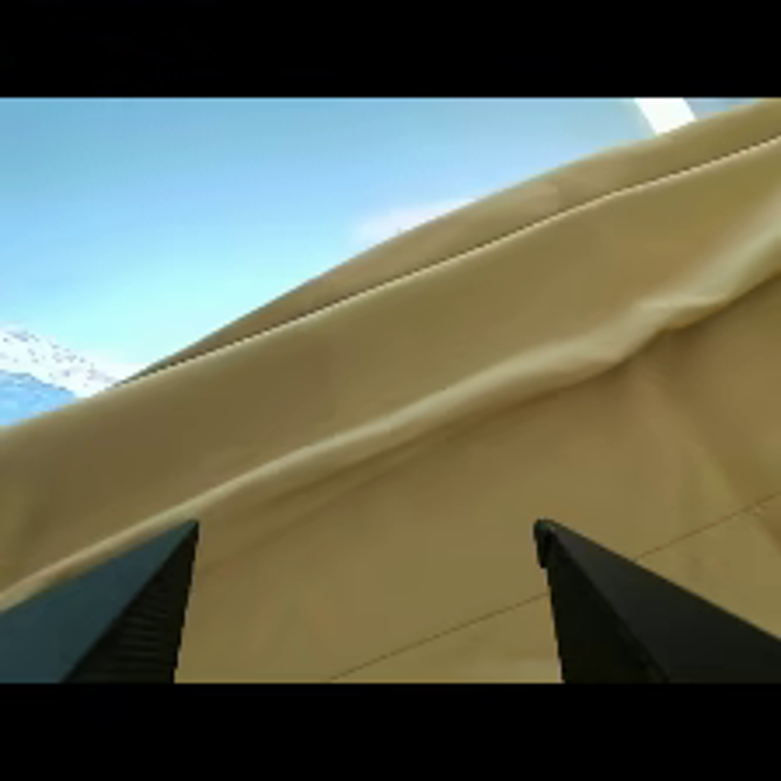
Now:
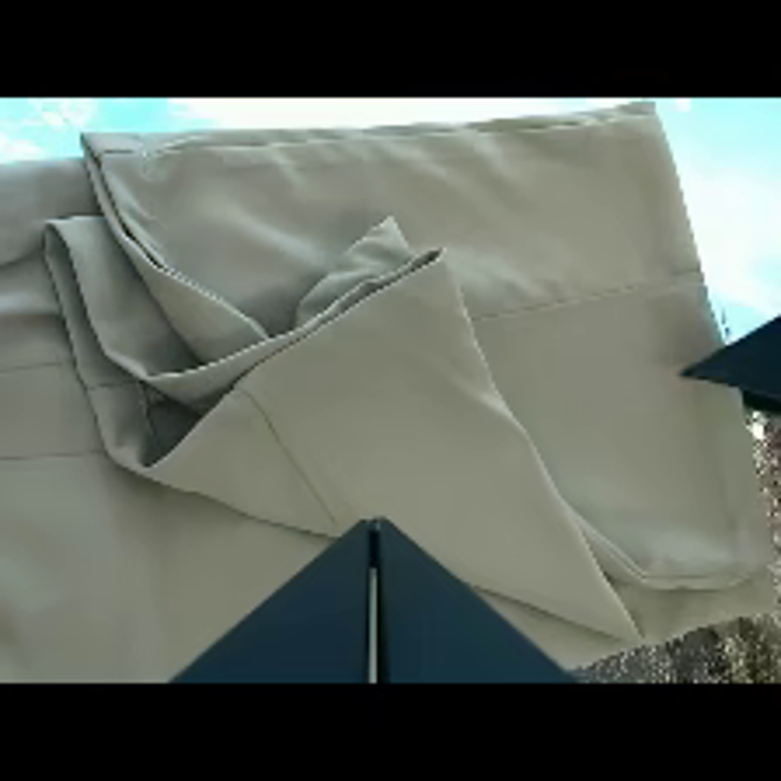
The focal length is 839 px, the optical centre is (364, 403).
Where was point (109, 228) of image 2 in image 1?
out of view
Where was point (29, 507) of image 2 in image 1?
out of view
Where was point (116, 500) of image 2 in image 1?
out of view
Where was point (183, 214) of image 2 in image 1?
out of view
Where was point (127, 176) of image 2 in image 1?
out of view
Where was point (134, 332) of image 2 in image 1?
out of view
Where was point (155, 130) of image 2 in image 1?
out of view
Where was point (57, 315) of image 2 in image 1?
out of view
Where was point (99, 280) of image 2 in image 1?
out of view
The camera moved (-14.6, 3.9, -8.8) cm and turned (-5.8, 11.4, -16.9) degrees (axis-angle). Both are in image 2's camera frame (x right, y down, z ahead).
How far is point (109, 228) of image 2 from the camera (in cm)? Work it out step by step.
Match in image 1: out of view, so can't triangulate
Estimated depth ≈ 37.0 cm
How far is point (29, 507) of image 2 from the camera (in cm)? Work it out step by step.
Match in image 1: out of view, so can't triangulate
Estimated depth ≈ 34.0 cm
